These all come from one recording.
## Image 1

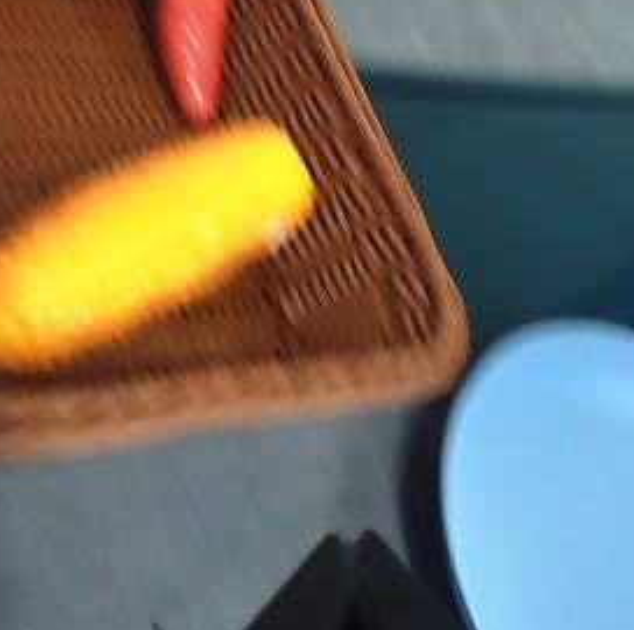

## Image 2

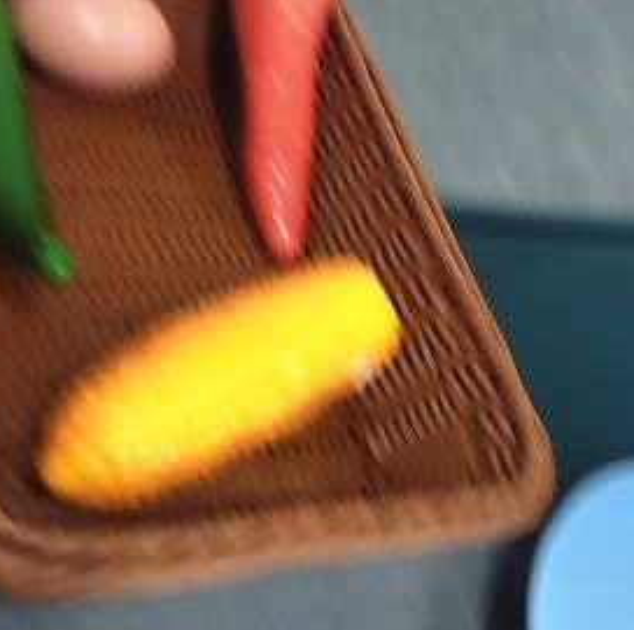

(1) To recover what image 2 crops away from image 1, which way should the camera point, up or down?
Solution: Down
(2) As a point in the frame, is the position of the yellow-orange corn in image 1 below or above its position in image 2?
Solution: Above
